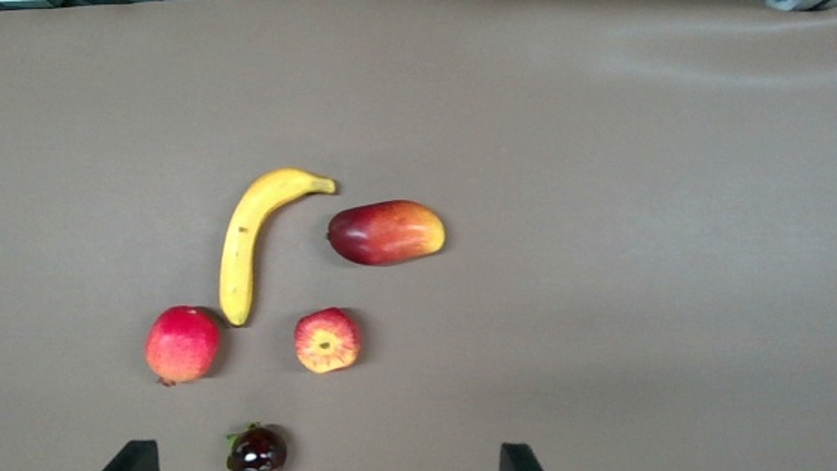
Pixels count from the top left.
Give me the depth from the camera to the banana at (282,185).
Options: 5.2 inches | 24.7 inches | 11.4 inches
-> 24.7 inches
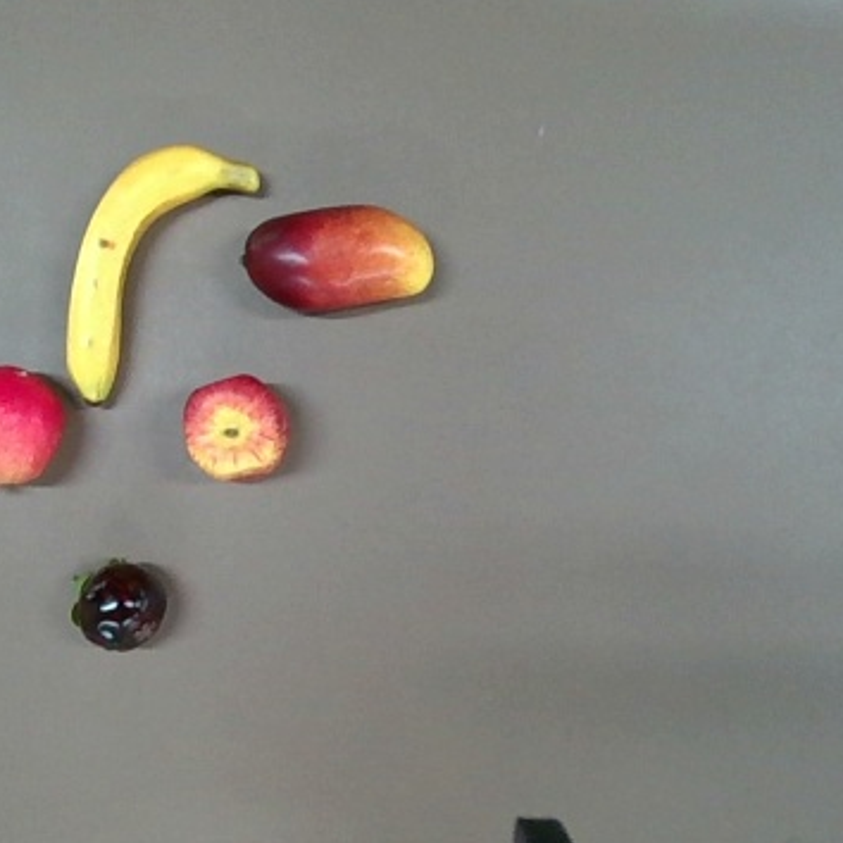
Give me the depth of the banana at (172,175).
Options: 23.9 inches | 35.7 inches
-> 23.9 inches
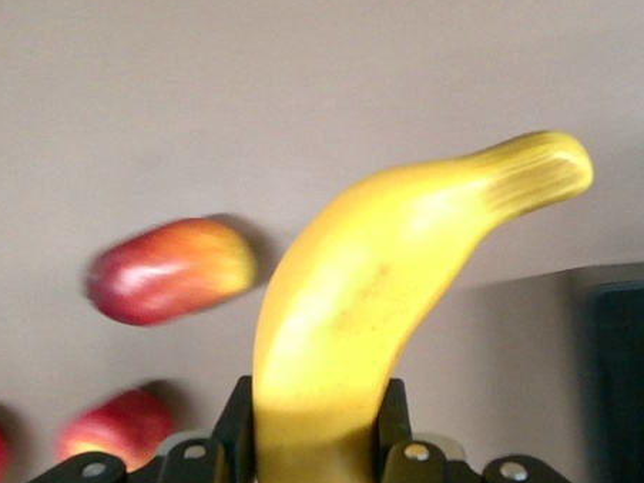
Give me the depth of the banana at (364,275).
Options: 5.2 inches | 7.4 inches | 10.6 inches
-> 5.2 inches
